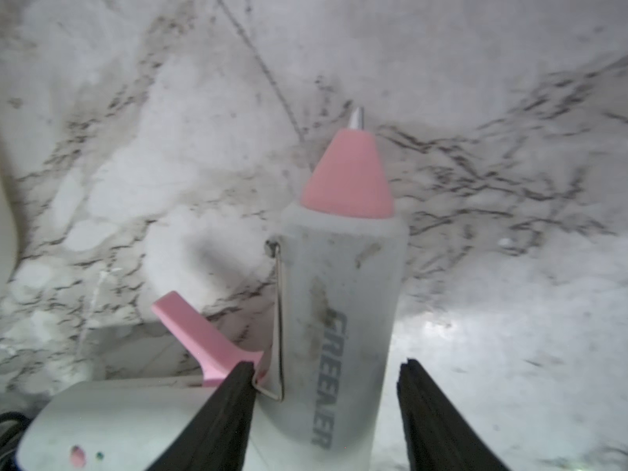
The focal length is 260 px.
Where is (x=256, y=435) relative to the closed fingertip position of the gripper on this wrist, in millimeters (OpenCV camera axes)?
(-25, 13, -6)

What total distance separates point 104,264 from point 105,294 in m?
0.01

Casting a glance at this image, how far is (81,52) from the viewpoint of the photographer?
0.367 ft

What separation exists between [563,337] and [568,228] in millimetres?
43

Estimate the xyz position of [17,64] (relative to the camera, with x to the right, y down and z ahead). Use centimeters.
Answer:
(-12.5, -6.8, 11.7)

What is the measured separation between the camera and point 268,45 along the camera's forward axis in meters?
0.10

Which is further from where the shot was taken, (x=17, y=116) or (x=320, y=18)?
(x=17, y=116)

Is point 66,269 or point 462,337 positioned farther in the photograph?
point 66,269

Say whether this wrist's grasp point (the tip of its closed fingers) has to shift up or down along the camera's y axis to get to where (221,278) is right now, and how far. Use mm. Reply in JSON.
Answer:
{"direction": "up", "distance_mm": 30}

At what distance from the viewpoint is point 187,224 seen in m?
0.12

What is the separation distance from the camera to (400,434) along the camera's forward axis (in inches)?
4.97

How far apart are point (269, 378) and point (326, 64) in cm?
10.5

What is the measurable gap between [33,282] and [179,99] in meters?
0.12

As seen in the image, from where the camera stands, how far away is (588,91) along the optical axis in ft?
0.28

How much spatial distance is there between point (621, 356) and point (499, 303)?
0.06 meters

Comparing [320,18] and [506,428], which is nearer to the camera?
[320,18]

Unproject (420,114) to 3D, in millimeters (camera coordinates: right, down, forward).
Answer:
(41, -43, 97)

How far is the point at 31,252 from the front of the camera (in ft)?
0.44

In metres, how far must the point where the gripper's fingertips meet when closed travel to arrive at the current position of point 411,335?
0.04

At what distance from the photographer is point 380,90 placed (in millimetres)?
97

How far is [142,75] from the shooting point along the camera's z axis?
0.11 meters

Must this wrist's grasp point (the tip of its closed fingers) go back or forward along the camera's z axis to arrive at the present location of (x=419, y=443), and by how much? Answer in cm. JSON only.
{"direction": "back", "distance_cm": 1.7}

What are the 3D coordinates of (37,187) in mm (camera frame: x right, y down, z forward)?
(-126, -21, 128)

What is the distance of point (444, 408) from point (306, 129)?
9.8cm

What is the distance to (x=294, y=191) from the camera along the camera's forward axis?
110 mm
